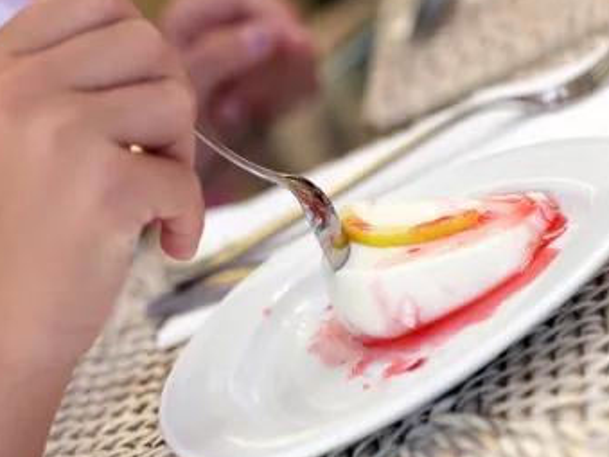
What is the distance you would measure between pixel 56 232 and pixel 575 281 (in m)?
0.22

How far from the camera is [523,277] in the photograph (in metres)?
0.41

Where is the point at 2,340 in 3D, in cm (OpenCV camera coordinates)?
(-13, 5, 47)

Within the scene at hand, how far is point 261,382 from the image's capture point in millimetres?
450

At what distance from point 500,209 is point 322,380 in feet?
0.32

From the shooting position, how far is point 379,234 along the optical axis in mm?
451

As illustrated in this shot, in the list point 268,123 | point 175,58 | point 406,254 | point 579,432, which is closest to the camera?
point 579,432

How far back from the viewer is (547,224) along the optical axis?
1.41ft

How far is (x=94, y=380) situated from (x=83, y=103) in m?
0.17

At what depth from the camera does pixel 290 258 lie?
53 cm

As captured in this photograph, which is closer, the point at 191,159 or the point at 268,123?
the point at 191,159

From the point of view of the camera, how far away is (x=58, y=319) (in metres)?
0.48

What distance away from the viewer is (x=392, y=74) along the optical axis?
0.84 metres

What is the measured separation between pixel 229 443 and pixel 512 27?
0.48 metres

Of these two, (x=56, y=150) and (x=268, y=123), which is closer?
(x=56, y=150)

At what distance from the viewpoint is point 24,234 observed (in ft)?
1.55

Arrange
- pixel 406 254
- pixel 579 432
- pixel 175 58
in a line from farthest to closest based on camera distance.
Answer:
1. pixel 175 58
2. pixel 406 254
3. pixel 579 432

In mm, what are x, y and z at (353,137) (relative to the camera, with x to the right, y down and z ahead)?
(35, -65, 807)

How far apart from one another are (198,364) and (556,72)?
0.99 ft

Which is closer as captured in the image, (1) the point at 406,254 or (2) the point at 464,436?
(2) the point at 464,436

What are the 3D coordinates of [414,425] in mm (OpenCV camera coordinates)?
(38, 68, 384)

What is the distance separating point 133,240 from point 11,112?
7 centimetres

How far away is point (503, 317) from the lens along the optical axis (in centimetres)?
38
